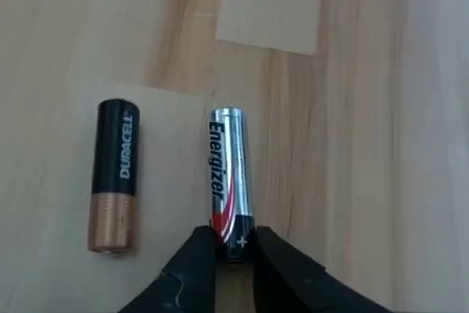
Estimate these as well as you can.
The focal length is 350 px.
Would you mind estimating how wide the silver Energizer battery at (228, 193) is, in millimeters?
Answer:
About 12 millimeters across.
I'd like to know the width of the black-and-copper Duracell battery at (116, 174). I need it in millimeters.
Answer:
My estimate is 13 millimeters.
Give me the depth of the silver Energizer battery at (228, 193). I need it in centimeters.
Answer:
Its depth is about 10.5 centimeters.
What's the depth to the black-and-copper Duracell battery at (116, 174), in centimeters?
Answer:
10.5 centimeters or so.
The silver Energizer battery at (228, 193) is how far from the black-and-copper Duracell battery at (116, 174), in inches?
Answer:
I get 1.4 inches.
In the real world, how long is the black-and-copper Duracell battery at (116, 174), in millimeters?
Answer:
Probably 48 millimeters.
